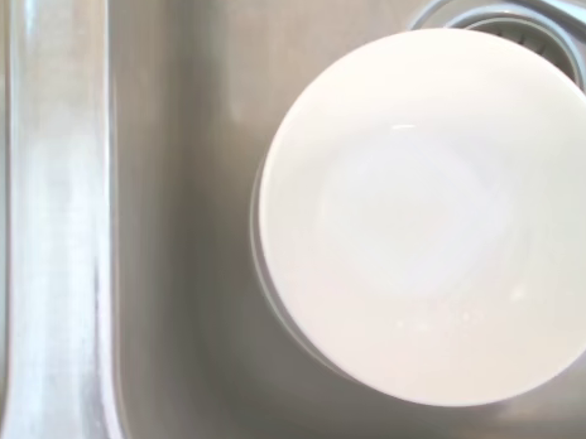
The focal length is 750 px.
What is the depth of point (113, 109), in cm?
22.6
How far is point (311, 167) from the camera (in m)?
0.336
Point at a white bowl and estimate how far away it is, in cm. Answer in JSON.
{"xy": [443, 230], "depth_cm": 34.5}
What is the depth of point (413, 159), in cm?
34.9
